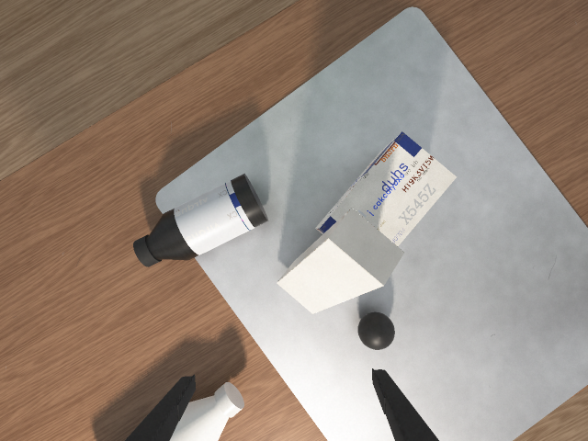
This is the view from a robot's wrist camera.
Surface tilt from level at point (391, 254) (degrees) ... 27°
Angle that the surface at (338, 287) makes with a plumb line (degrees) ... 27°
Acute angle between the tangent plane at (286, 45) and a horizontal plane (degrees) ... 0°
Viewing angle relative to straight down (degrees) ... 1°
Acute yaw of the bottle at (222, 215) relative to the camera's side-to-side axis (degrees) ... 26°
